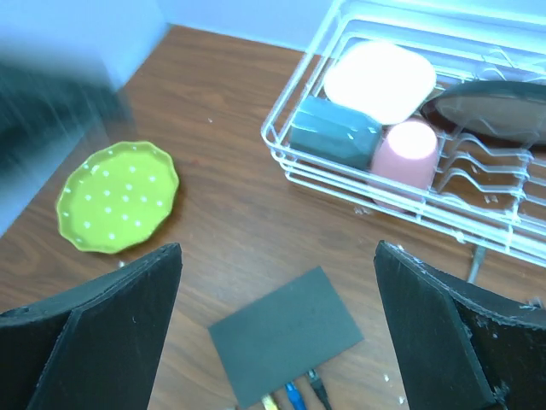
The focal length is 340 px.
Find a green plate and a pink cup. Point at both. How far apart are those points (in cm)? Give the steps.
Green plate: pixel (116, 198), depth ≈ 52.4 cm
Pink cup: pixel (406, 155), depth ≈ 36.1 cm
Gap in the image plane ≈ 39.5 cm
Depth gap = 52.4 - 36.1 = 16.3 cm
Total distance = √(gap in the image plane² + depth gap²) = √(39.5² + 16.3²) = 42.7 cm
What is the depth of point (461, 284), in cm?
9.6
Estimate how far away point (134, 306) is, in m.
0.102
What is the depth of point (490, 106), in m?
0.370
